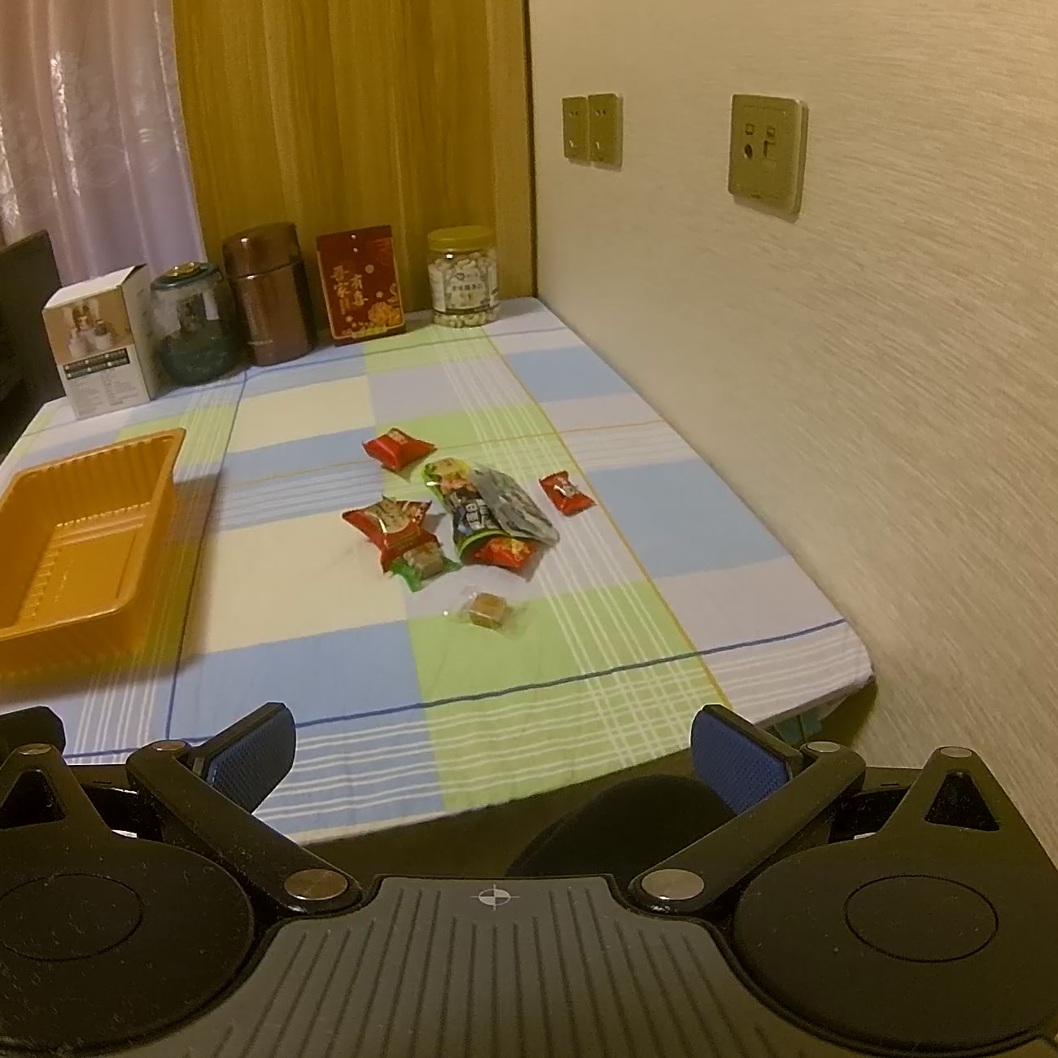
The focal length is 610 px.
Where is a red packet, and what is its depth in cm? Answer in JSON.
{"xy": [356, 262], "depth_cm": 75.0}
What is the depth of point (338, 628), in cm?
41.6
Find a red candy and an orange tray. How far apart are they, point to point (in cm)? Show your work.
Red candy: at (560, 490), depth ~ 49.9 cm
Orange tray: at (54, 585), depth ~ 46.5 cm
Offset across the image ~ 47.4 cm
Depth offset = 49.9 - 46.5 = 3.4 cm
Straight-line distance = sqrt(offset across the image**2 + depth offset**2) = sqrt(47.4**2 + 3.4**2) = 47.5 cm
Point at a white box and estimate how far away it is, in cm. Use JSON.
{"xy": [98, 321], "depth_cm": 65.6}
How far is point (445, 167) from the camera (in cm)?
77.1
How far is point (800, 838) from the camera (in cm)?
6.5
